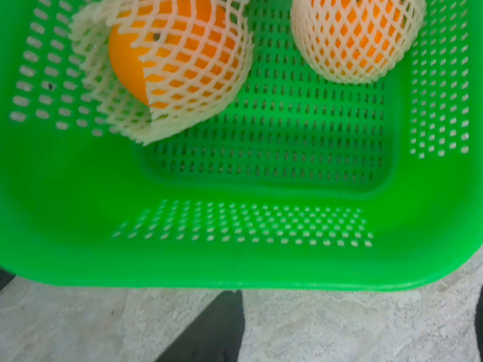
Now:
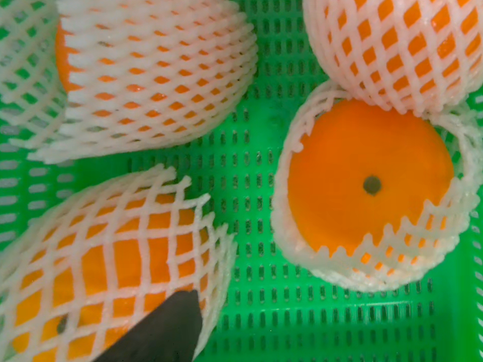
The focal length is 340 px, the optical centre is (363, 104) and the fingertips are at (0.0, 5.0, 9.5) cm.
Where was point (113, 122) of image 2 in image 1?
out of view
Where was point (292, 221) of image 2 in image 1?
out of view
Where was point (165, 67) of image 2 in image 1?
out of view
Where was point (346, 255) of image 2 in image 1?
[341, 6]
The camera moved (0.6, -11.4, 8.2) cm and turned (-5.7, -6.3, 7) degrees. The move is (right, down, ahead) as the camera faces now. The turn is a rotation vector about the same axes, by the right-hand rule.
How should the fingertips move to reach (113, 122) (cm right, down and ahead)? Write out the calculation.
In image 1: out of view, so can't triangulate
Depth ≈ 12.1 cm
Right of the camera = (x − centre x) × depth ÷ focal length = (113 − 363) × 12.1 ÷ 340 = -8.9 cm
Down from the camera = (y − centre y) × depth ÷ focal length = (122 − 104) × 12.1 ÷ 340 = 0.6 cm
Offset = (right, down, depth) − fingertips = (-8.9, 0.6, 12.1) − (0.0, 5.0, 9.5) = (-8.9, -4.4, 2.6) cm
Would the fingertips close on that exact spot? no
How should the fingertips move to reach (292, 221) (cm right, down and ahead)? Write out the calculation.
In image 1: out of view, so can't triangulate
Depth ≈ 13.2 cm
Right of the camera ≈ -2.8 cm
Down from the camera ≈ 4.3 cm
Offset = (right, down, depth) − fingertips = (-2.8, 4.3, 13.2) − (0.0, 5.0, 9.5) = (-2.8, -0.7, 3.7) cm
Would the fingertips close on that exact spot? no
